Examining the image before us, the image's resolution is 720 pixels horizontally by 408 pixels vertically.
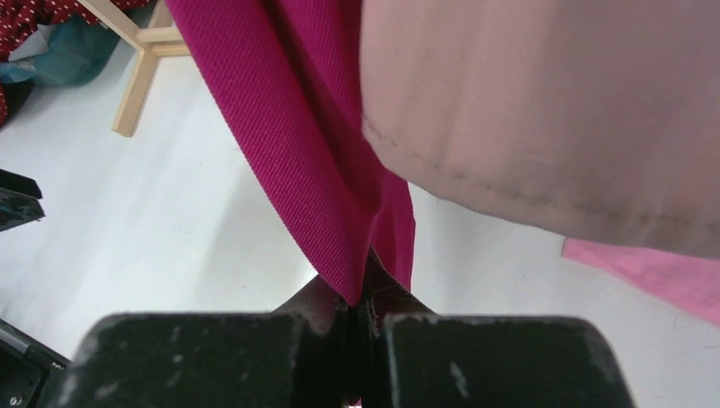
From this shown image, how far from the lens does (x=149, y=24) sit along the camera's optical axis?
0.557 m

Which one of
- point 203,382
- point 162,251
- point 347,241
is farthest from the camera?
point 162,251

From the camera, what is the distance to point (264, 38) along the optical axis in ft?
0.224

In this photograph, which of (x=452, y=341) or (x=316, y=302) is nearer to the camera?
(x=452, y=341)

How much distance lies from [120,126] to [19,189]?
0.291m

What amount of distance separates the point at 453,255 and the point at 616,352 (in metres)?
0.151

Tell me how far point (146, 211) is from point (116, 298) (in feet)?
0.359

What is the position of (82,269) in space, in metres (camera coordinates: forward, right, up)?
(0.460, -0.348, -0.082)

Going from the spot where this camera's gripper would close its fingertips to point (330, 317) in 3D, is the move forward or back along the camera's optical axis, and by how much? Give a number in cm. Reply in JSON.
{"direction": "back", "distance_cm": 7.6}

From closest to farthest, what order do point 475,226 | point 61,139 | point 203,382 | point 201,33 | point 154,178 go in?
point 203,382
point 201,33
point 475,226
point 154,178
point 61,139

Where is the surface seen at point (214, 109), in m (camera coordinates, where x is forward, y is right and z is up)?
(0.483, -0.190, 0.127)

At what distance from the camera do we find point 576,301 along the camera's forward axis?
12.44 inches

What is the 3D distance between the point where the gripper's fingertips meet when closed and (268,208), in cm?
28.8

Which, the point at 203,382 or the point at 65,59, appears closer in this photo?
the point at 203,382

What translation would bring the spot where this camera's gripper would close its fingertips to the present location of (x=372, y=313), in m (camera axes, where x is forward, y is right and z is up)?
(-0.071, 0.005, -0.006)

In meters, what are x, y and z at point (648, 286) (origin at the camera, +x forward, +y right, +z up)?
(0.304, 0.242, -0.068)

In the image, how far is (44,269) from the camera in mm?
476

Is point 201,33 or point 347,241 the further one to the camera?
point 347,241

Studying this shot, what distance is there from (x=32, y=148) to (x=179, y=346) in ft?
2.335

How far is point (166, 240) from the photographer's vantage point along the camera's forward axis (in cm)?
44.1

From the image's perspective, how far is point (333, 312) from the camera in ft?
0.254

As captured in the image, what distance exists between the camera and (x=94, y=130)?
1.737ft

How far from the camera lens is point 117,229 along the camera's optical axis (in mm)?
465

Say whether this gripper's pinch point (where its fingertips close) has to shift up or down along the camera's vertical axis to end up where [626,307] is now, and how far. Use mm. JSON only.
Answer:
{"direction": "down", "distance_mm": 69}

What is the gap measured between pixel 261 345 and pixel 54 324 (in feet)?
1.862

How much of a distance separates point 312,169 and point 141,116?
1.771 ft

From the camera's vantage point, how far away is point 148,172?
48.0 centimetres
